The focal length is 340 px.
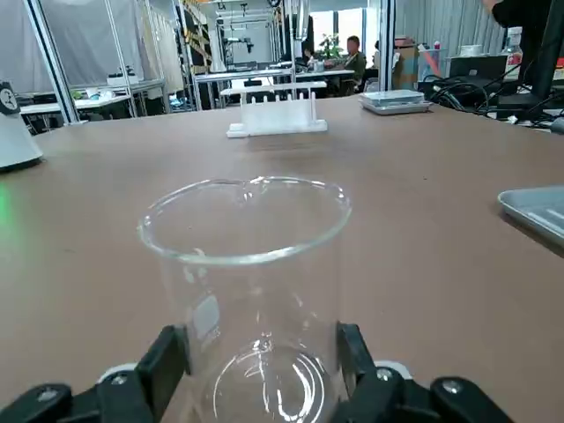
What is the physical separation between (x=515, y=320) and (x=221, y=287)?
0.561 ft

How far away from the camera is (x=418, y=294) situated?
0.728ft

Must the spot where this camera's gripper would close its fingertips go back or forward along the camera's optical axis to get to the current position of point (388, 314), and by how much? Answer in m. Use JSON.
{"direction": "forward", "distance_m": 0.052}

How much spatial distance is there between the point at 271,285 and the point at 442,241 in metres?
0.186

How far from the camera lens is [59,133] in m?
1.054

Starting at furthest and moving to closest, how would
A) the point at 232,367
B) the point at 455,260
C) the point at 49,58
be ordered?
the point at 49,58
the point at 455,260
the point at 232,367

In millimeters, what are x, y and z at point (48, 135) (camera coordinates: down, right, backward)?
(-242, -733, -1055)

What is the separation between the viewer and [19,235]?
0.361 metres

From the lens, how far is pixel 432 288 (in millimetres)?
226

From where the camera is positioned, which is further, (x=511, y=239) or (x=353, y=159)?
(x=353, y=159)

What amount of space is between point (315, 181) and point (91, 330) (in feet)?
0.960

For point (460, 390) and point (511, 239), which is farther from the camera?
point (511, 239)

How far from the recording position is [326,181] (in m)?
0.440

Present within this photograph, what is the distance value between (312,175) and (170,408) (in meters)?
0.348

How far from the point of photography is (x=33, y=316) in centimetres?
23.2

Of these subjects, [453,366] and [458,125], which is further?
[458,125]

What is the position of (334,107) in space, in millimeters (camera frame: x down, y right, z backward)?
(-336, 162, -1080)

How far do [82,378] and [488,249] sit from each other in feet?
0.936

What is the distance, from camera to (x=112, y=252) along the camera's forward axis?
308mm

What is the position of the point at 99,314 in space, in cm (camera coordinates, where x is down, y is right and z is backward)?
(6.9, -12.5, -23.0)

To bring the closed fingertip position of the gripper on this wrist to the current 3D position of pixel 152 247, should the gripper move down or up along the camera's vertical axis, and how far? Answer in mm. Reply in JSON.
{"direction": "up", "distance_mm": 41}

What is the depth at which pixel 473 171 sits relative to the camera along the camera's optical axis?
0.430 metres

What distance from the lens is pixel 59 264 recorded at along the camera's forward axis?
11.65 inches

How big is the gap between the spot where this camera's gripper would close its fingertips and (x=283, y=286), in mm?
22

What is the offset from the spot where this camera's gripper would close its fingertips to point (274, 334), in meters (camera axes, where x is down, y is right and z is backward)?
(0.005, 0.004, -0.011)

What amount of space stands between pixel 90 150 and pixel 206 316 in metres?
0.771

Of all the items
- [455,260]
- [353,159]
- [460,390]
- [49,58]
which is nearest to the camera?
[460,390]
